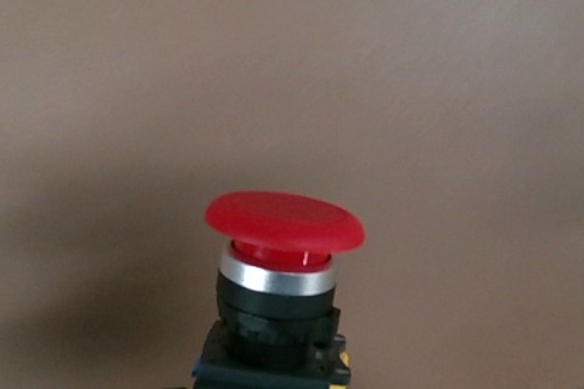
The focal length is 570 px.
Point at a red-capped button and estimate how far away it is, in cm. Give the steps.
Location: (281, 229)
Edge pixels: (209, 224), (362, 239)
Size in the image = √((362 - 209)² + (239 - 224)²) = 154 px
True size ≈ 3.6 cm
Depth = focal length · true size / size in the image = 570 · 3.6 / 154 = 13.3 cm
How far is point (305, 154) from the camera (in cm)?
37.9
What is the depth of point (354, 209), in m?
0.385
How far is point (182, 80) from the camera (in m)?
0.371
